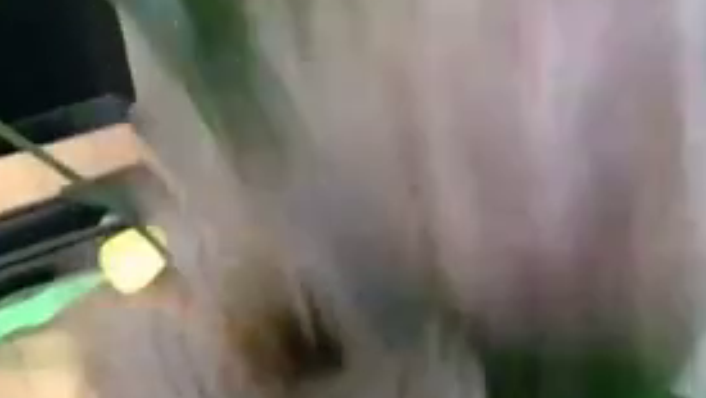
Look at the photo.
Need depth of pixel column 6, row 155 from the camera. Measure in mm.
658 millimeters.

Need depth of pixel column 75, row 163 from the camera. Measure in mm.
611 millimeters.

Need depth of pixel column 62, row 355 from the camera. Measure in mm.
446 millimeters.

Need depth of pixel column 39, row 365 from the camera. Measure in mm.
439 millimeters.

Need depth of pixel column 96, row 168 from the camera. Measure in mm.
597 millimeters.

Need depth of pixel column 11, row 1 from the camera. Measure in mm.
2292 millimeters.

If I drew a straight line from pixel column 6, row 155 to pixel column 39, row 365, how long would it be? Measure in mm.
272 millimeters.

